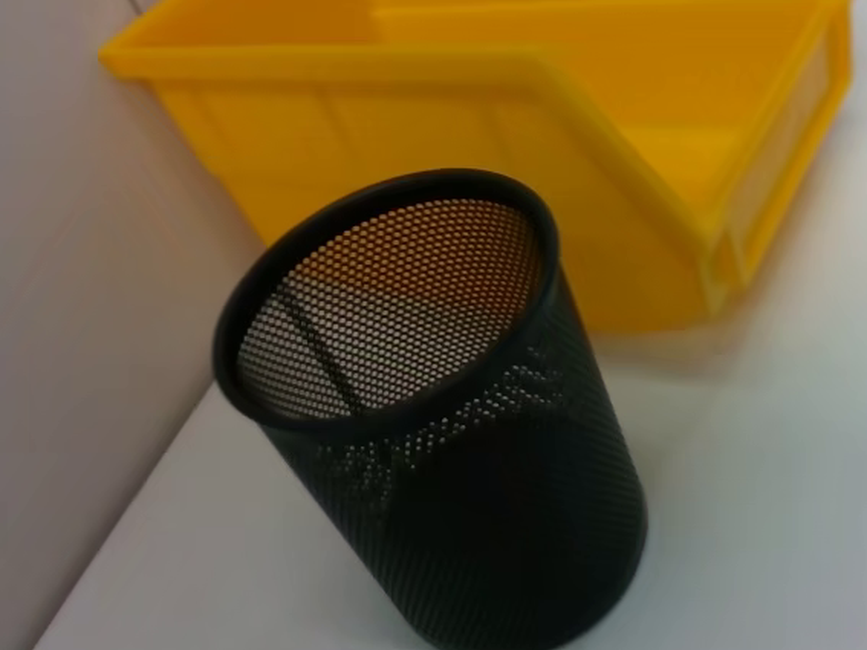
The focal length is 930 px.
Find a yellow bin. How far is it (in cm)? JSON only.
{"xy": [661, 97], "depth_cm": 37.9}
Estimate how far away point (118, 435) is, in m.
0.344
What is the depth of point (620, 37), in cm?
36.9
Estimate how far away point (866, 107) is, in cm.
36.7
